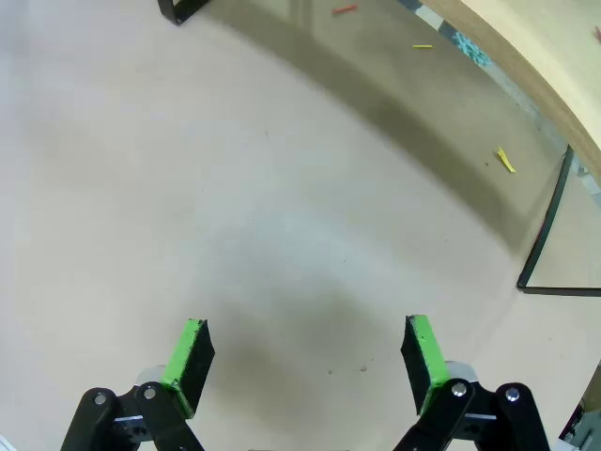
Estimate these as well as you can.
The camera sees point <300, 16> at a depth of 10 inches.
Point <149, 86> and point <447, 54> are 11 inches apart.
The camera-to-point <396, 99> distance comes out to 11 inches.
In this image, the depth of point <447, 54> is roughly 11 inches.
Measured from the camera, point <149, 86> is 10 inches away.
